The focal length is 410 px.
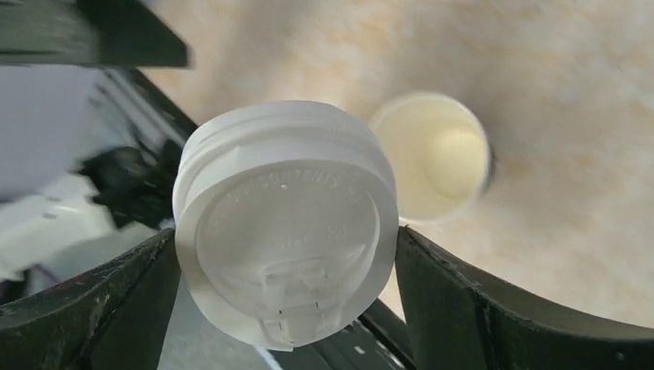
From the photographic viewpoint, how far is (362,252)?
140 mm

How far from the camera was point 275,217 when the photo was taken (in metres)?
0.129

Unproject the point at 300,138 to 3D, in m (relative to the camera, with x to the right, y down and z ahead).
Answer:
(-0.008, -0.014, 0.122)

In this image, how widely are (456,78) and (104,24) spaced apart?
0.288 metres

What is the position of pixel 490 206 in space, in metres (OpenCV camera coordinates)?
(0.141, 0.018, 0.365)

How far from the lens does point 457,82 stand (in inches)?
14.88

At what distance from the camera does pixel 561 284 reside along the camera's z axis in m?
0.338

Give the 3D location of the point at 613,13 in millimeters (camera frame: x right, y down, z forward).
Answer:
(215, -129, 319)

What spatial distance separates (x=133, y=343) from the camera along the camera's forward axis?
0.327 ft

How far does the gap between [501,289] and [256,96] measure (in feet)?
1.466

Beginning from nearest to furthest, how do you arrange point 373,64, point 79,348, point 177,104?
point 79,348
point 373,64
point 177,104

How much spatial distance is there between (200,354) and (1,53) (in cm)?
48.4

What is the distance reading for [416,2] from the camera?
1.300 ft

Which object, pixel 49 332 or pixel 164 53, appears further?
pixel 164 53

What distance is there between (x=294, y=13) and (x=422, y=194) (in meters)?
0.255

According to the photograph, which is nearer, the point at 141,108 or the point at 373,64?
the point at 373,64

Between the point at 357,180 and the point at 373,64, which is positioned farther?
the point at 373,64

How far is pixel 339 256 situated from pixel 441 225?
26.7 centimetres

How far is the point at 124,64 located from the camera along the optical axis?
239 mm

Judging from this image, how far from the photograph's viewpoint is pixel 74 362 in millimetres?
72

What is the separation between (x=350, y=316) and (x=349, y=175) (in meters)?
0.054

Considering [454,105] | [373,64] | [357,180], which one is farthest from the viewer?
[373,64]

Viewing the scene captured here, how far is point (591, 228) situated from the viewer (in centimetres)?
32.7
